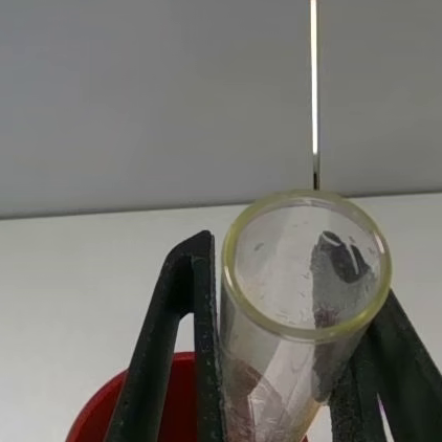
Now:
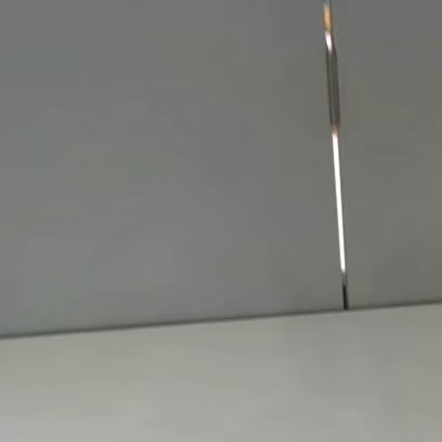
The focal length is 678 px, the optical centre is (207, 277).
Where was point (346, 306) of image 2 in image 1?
[315, 195]
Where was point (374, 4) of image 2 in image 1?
out of view
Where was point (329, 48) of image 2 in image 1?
out of view
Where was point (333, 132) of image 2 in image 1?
out of view
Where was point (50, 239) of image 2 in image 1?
out of view
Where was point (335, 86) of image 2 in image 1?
out of view
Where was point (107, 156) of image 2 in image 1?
out of view
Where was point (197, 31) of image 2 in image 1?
out of view
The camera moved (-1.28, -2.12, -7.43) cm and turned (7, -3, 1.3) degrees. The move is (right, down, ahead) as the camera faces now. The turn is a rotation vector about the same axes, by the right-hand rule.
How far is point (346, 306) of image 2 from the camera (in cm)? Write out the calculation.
Match in image 1: (315, 195)
Lens distortion: small
Without the rotation = (315, 195) rotated by (-7, 3, -1.3) degrees = (350, 275)
Disparity in y = 275 - 306 = -31 px
Pixels from centre = 275 - 277 = -2 px
Depth = (focal length × move down - pixels from centre × move ahead) / disparity = (678 × (-2.12) - (-2) × (-7.43)) / (-31) = (-1437.36 - 14.86) / (-31) = -1452.22 / (-31) = 46.8 cm
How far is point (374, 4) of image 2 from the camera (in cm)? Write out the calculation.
Match in image 1: out of view, so can't triangulate
Estimated depth ≈ 30.8 cm
